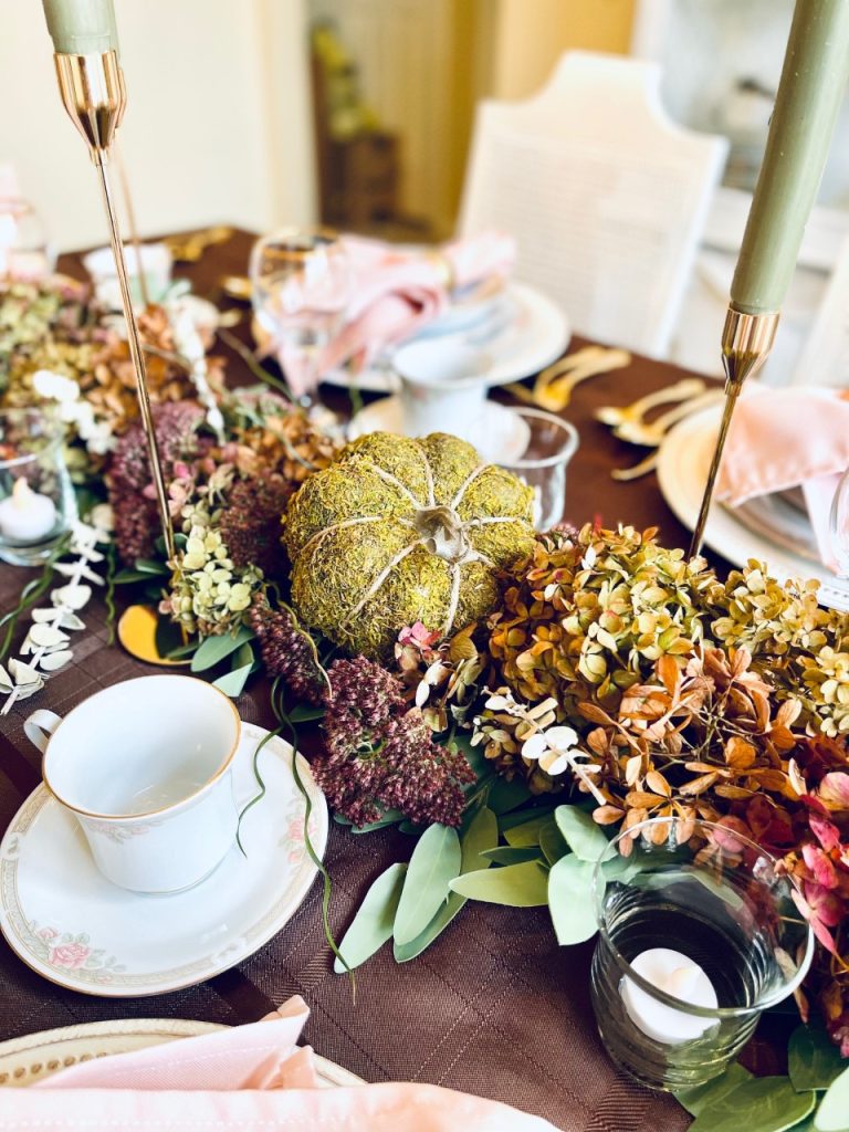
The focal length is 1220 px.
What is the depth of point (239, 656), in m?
0.623
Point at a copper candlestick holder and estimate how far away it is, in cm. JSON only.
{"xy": [98, 128], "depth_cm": 53.8}
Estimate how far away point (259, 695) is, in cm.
61.7
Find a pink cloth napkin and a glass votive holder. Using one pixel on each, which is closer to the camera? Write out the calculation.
Pink cloth napkin: at (398, 295), depth ≈ 91.1 cm
Glass votive holder: at (690, 949), depth ≈ 50.6 cm
Compare the depths: 50.6 < 91.1
Answer: glass votive holder
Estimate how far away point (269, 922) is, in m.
0.505
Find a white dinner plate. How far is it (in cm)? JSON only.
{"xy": [502, 339], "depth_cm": 95.3}
